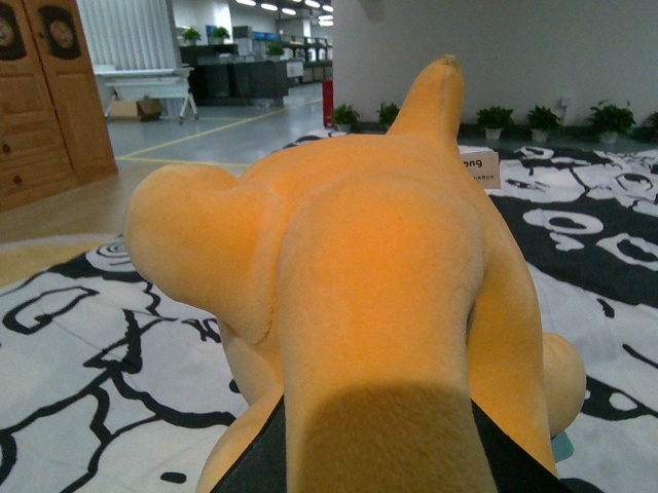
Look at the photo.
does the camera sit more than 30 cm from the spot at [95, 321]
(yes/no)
yes
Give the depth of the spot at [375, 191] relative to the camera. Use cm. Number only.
8.1
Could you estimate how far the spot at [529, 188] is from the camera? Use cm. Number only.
89.0
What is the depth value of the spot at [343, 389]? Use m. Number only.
0.064
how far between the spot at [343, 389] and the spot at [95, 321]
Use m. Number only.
0.467
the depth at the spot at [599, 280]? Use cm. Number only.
51.9
